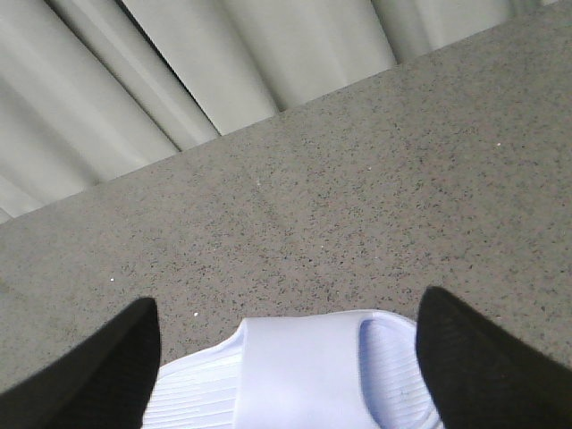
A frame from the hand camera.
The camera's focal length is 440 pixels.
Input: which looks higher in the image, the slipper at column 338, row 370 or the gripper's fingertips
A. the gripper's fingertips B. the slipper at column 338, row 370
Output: A.
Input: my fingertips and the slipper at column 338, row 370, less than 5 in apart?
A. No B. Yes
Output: A.
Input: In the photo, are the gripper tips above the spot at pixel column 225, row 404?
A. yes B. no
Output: A.
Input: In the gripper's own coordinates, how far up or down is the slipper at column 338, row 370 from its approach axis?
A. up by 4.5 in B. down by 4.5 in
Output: B.
